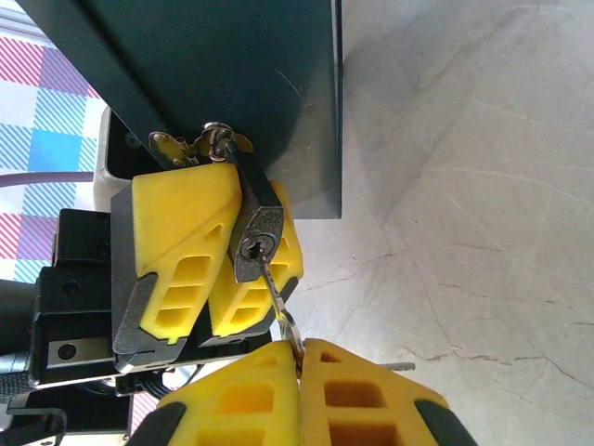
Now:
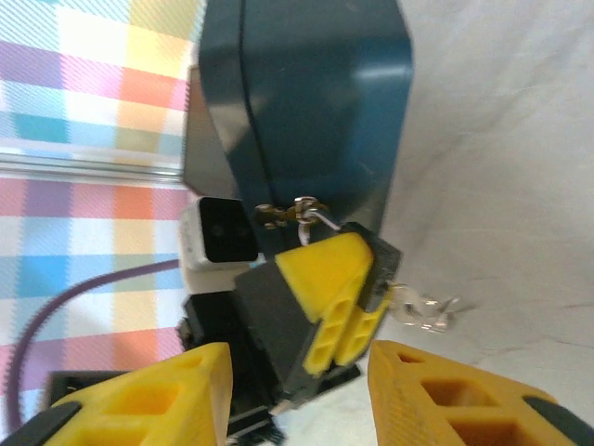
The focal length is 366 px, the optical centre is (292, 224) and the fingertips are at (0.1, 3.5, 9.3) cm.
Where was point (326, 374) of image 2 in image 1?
[194, 342]
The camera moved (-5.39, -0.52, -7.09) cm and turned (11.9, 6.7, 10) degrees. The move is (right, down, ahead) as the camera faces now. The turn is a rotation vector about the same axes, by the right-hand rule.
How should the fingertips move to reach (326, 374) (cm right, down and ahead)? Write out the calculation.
In image 1: (194, 342)
Lens distortion: small
Corrected for the turn = (194, 342) rotated by (-11.9, -6.7, -10) degrees = (166, 462)
Shift in x = 166 - 326 = -160 px
Pixels from centre = 166 - 292 = -126 px
Depth = (focal length * move right - pixels from centre * move ahead) / shift = (366 * (-5.39) - (-126) * (-7.09)) / (-160) = (-1972.74 - 893.34) / (-160) = -2866.08 / (-160) = 17.9 cm
Right of the camera = (x - centre x) * depth / focal length = (326 - 292) * 17.9 / 366 = 1.7 cm
Down from the camera = (y - centre y) * depth / focal length = (374 - 224) * 17.9 / 366 = 7.3 cm
From the fingertips = (right, down, depth) - fingertips = (1.7, 7.3, 17.9) - (0.1, 3.5, 9.3) = (1.6, 3.8, 8.6) cm
Between the fingers? no
